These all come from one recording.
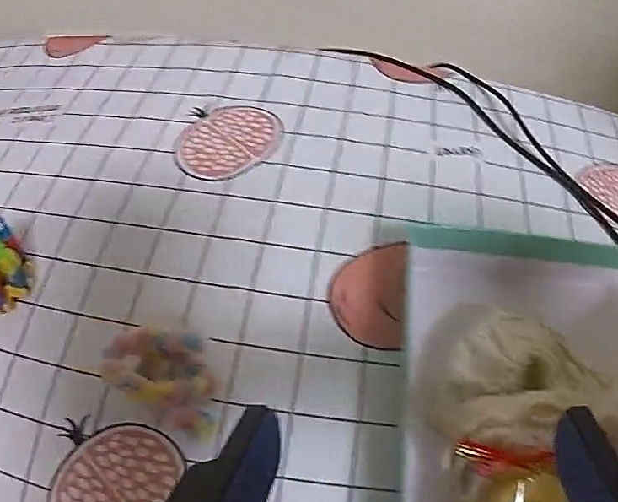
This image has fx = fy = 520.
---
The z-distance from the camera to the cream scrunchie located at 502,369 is 0.195 m.
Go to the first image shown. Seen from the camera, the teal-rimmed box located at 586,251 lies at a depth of 0.237 m.
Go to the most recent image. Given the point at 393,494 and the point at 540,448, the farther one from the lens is the point at 393,494.
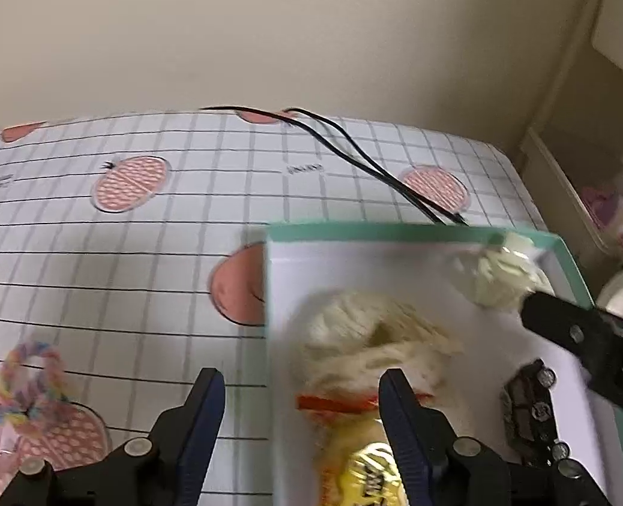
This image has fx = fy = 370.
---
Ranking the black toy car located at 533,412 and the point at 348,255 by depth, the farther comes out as the point at 348,255.
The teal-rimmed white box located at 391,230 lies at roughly 0.233 m from the camera.
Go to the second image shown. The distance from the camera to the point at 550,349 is 0.216 m.
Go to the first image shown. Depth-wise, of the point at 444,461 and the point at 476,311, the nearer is the point at 444,461.
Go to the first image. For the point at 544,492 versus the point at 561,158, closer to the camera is the point at 544,492.
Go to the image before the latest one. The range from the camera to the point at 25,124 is 0.335 m.
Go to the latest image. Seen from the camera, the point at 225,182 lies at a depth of 0.281 m.
